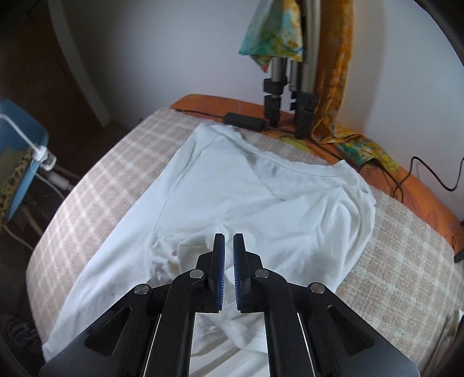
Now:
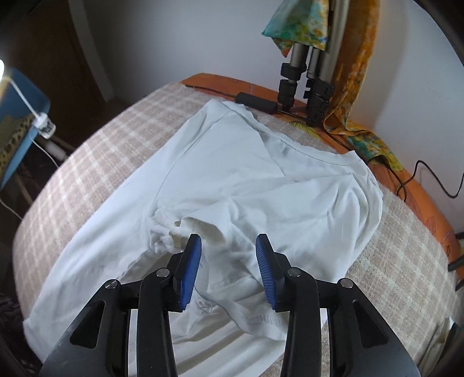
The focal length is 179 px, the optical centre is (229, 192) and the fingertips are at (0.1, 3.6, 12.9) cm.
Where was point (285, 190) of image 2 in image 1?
[273, 210]
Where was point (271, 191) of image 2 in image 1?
[259, 213]
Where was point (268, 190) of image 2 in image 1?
[256, 212]
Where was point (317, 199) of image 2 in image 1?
[305, 216]
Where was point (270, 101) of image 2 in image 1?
[257, 118]
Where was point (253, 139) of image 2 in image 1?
[241, 163]
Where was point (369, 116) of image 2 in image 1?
[358, 118]
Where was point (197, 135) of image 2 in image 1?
[189, 164]
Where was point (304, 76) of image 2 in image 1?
[286, 90]
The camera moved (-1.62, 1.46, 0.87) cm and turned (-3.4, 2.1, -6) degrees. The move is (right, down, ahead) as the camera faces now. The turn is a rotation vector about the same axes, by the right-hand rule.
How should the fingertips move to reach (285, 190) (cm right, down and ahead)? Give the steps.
In image 1: (273, 210)
Lens distortion: small
With the camera's turn undone = (273, 210) rotated by (3.4, -2.1, 6) degrees = (264, 203)
Shift in x = 264 - 285 = -21 px
Pixels from centre = 264 - 229 = 35 px
Depth = (focal length * move right - pixels from centre * move ahead) / shift = (179 * (-1.62) - 35 * 0.87) / (-21) = (-289.98 - 30.45) / (-21) = -320.43 / (-21) = 15.3 cm
Right of the camera: about 4.9 cm
Down from the camera: about -0.1 cm
From the fingertips = (right, down, depth) - fingertips = (4.9, -0.1, 15.3) - (0.1, 3.6, 12.9) = (4.8, -3.7, 2.4) cm
If I closed now, would that point be between the fingertips? no
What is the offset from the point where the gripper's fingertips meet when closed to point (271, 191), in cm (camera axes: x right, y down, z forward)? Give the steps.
In image 1: (259, 213)
Lens distortion: small
With the camera's turn undone = (259, 213) rotated by (3.4, -2.1, 6) degrees = (250, 205)
Shift in x = 250 - 271 = -21 px
Pixels from centre = 250 - 229 = 21 px
Depth = (focal length * move right - pixels from centre * move ahead) / shift = (179 * (-1.62) - 21 * 0.87) / (-21) = (-289.98 - 18.27) / (-21) = -308.25 / (-21) = 14.7 cm
Right of the camera = (x - centre x) * depth / focal length = (271 - 229) * 14.7 / 179 = 3.4 cm
Down from the camera = (y - centre y) * depth / focal length = (191 - 192) * 14.7 / 179 = -0.1 cm
From the fingertips = (right, down, depth) - fingertips = (3.4, -0.1, 14.7) - (0.1, 3.6, 12.9) = (3.3, -3.7, 1.8) cm
If I closed now, would that point be between the fingertips? no
